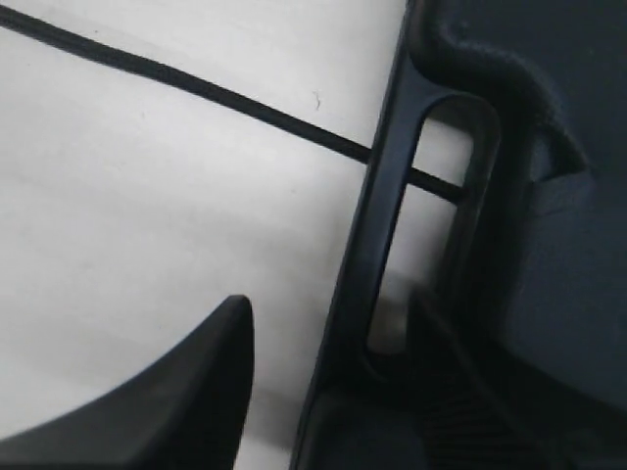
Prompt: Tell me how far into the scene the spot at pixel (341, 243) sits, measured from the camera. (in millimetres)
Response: about 203 mm

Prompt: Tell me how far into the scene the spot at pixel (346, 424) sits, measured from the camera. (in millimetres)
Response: about 149 mm

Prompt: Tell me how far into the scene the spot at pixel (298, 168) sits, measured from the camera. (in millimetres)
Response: about 202 mm

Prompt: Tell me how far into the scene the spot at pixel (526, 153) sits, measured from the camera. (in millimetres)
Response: about 151 mm

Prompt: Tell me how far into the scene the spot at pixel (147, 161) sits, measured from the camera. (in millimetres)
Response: about 200 mm

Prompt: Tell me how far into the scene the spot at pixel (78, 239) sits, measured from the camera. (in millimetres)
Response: about 200 mm

